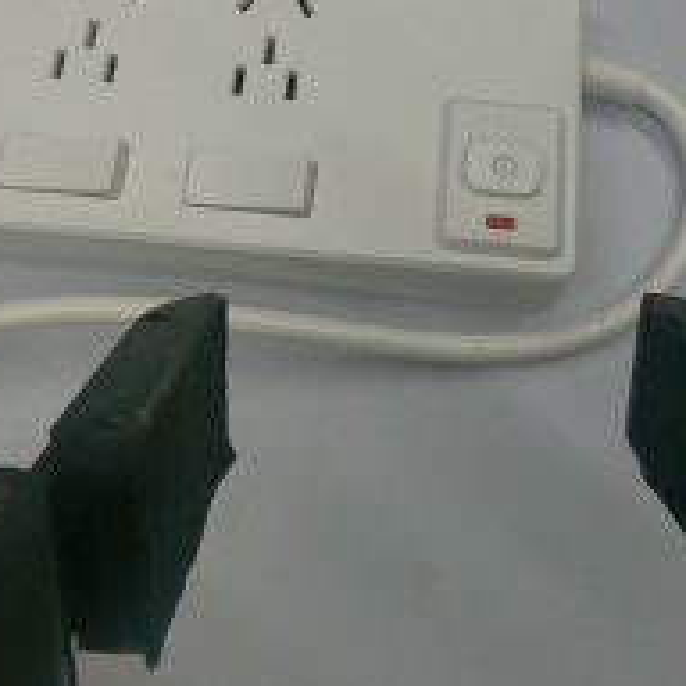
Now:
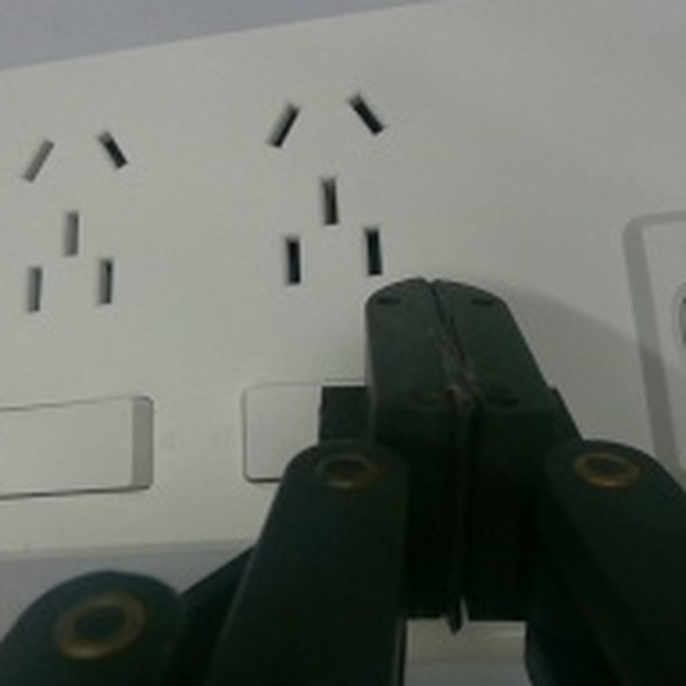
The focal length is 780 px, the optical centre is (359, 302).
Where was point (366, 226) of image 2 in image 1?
[289, 70]
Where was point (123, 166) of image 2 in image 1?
[136, 0]
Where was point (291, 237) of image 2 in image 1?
[240, 67]
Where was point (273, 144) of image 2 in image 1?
[240, 8]
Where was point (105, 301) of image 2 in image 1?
[108, 81]
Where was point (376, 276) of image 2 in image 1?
[291, 101]
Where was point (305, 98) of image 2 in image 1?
out of view
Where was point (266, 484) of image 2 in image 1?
[195, 207]
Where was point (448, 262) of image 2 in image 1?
[337, 98]
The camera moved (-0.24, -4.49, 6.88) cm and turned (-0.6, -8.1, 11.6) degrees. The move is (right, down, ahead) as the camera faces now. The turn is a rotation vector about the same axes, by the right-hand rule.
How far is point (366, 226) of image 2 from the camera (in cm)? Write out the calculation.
Same point in image 1: (289, 70)
Lens distortion: small
Without the rotation = (289, 70) rotated by (0.6, 8.1, -11.6) degrees = (353, 70)
Disparity in y = 70 - 226 = -156 px
Pixels from centre = 70 - 302 = -232 px
Depth = (focal length * move down - pixels from centre * move ahead) / disparity = (780 * (-4.49) - (-232) * 6.88) / (-156) = (-3502.2 - (-1596.16)) / (-156) = -1906.04 / (-156) = 12.2 cm
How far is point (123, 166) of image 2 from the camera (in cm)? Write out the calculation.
Same point in image 1: (136, 0)
Lens distortion: small
Without the rotation = (136, 0) rotated by (0.6, 8.1, -11.6) degrees = (196, 40)
Disparity in y = 40 - 166 = -126 px
Pixels from centre = 40 - 302 = -262 px
Depth = (focal length * move down - pixels from centre * move ahead) / disparity = (780 * (-4.49) - (-262) * 6.88) / (-126) = (-3502.2 - (-1802.56)) / (-126) = -1699.64 / (-126) = 13.5 cm
